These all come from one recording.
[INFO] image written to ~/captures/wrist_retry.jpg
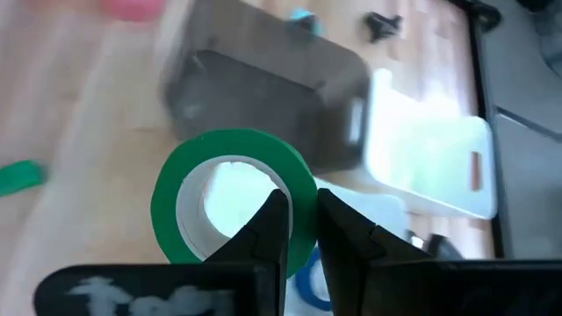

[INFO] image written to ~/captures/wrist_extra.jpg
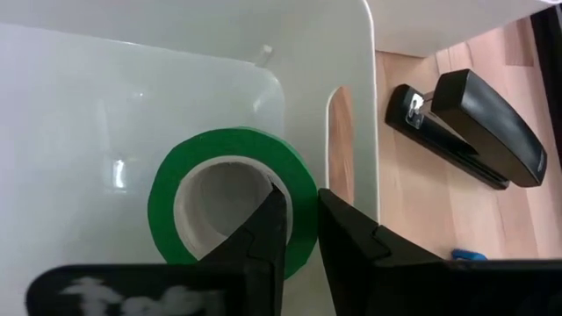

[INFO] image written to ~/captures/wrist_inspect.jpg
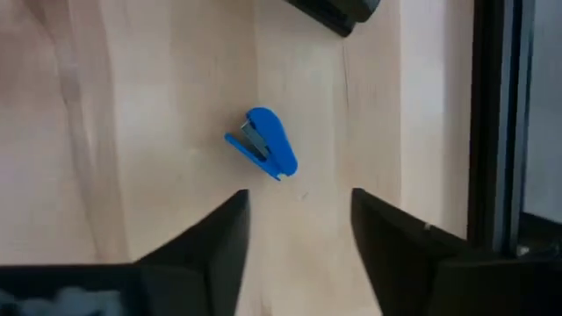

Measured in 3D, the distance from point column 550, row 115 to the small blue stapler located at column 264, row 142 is 0.208 m.
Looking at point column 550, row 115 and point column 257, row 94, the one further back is point column 550, row 115.
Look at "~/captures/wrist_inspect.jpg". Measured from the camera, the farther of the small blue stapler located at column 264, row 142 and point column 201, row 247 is the small blue stapler located at column 264, row 142.
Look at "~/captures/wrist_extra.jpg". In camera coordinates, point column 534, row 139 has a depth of 0.191 m.
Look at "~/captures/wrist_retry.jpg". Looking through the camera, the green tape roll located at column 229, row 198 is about 0.301 m away.
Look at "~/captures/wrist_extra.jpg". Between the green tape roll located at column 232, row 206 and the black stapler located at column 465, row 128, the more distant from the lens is the black stapler.
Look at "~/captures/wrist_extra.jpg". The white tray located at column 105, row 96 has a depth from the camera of 0.148 m.
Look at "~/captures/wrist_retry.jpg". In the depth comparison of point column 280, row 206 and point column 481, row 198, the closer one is point column 280, row 206.
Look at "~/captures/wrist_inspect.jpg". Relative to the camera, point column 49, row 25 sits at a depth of 0.130 m.
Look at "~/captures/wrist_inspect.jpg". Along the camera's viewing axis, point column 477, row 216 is 0.196 m out.
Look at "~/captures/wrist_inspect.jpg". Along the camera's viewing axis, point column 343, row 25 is 0.153 m out.
